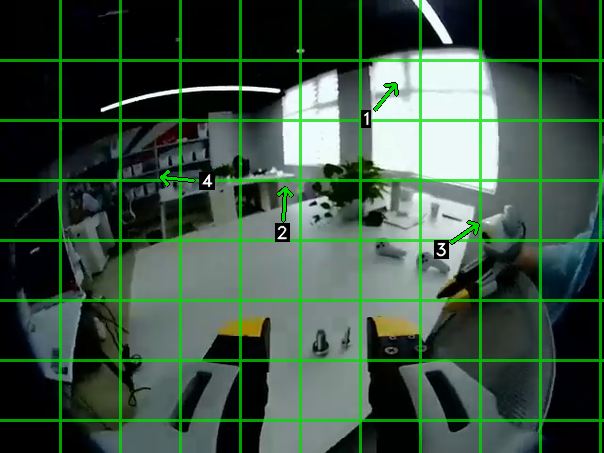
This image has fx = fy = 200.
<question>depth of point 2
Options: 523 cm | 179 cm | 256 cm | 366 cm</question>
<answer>366 cm</answer>
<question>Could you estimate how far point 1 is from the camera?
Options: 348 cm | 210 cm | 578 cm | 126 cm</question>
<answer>210 cm</answer>
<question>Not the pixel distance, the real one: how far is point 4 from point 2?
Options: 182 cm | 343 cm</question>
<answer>343 cm</answer>
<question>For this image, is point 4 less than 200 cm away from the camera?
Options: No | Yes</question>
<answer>No</answer>
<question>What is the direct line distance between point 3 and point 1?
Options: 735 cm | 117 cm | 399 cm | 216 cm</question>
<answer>216 cm</answer>
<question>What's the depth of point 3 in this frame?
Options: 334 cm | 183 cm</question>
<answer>183 cm</answer>
